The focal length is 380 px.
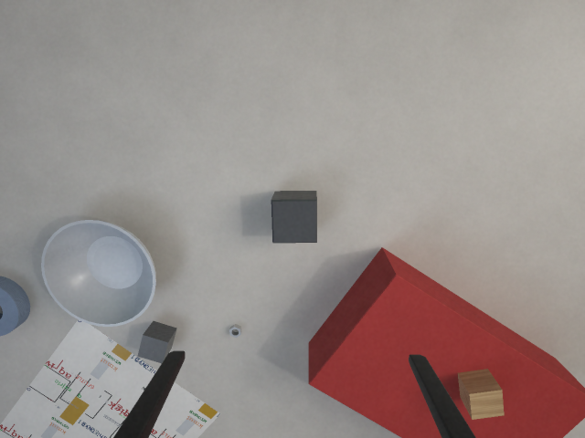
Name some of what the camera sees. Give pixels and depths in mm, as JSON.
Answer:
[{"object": "bowl", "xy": [99, 273], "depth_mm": 428}, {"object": "box", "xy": [452, 345], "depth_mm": 356}, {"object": "nut", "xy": [234, 333], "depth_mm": 442}, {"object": "block", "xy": [294, 216], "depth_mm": 358}]

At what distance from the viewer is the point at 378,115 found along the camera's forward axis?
0.37 metres

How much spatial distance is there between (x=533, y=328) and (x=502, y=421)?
0.11 m

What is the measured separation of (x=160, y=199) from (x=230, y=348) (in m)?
0.19

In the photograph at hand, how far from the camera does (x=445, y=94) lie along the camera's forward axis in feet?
1.19

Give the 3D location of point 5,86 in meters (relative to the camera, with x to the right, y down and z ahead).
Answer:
(-0.288, -0.134, 0.380)

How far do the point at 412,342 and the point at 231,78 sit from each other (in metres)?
0.31

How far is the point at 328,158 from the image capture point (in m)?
0.39

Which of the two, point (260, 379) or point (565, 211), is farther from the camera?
point (260, 379)

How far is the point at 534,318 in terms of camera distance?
1.388ft

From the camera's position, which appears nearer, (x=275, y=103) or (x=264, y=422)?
(x=275, y=103)

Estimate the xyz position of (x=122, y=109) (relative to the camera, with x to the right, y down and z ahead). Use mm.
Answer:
(-172, -111, 381)

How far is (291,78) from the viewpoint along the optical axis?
36.6 cm

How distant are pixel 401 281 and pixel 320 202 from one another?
0.382 ft

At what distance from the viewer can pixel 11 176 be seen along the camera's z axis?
40.6 centimetres

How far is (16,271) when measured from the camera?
17.21 inches

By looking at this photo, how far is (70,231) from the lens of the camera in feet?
1.28
